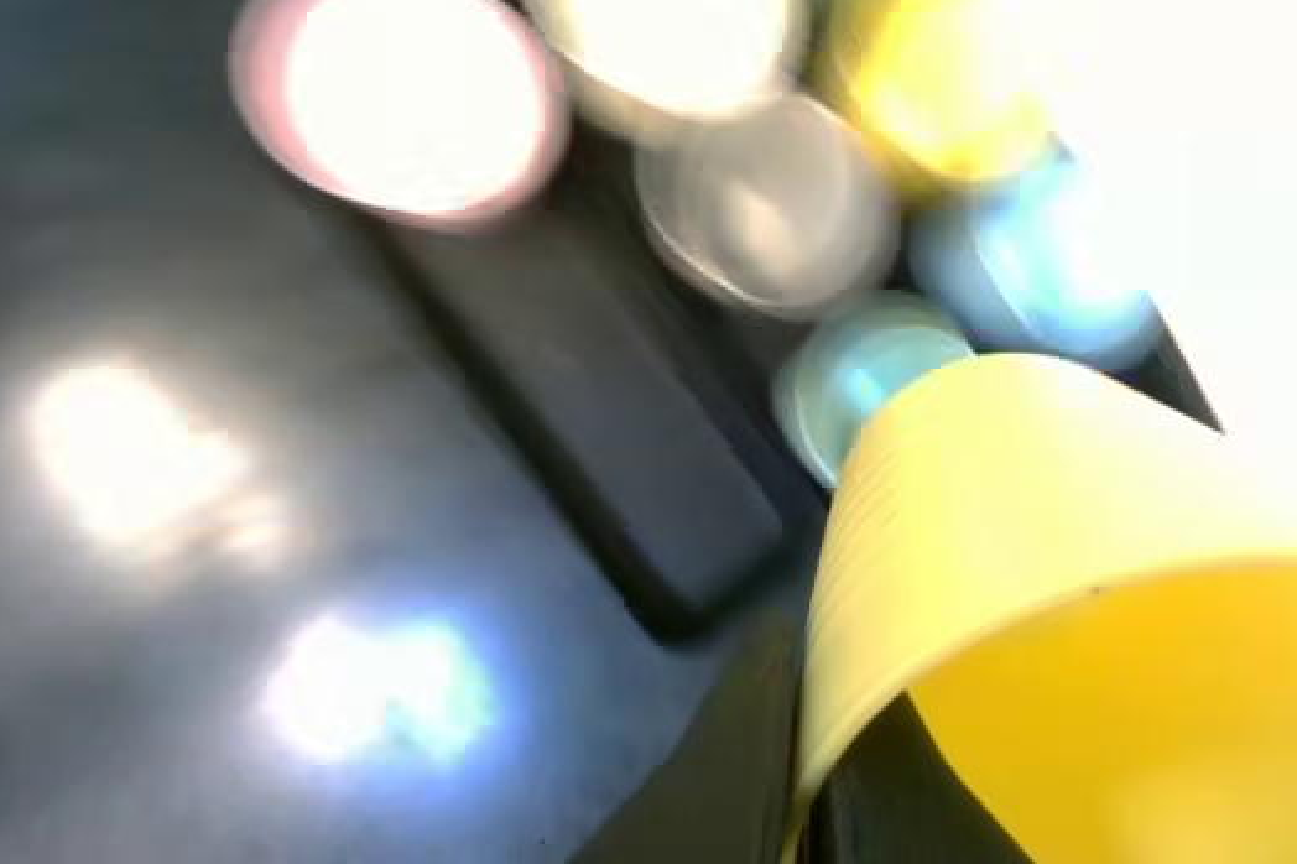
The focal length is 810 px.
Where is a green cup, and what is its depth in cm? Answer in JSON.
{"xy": [862, 380], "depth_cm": 29.5}
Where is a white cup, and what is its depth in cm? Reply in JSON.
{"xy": [672, 18], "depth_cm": 28.1}
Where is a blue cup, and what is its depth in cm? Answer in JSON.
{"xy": [1055, 253], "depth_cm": 31.8}
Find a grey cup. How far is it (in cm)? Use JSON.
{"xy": [771, 201], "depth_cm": 29.9}
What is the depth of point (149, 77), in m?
0.30
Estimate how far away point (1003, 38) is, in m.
0.31
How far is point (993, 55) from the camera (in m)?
0.31
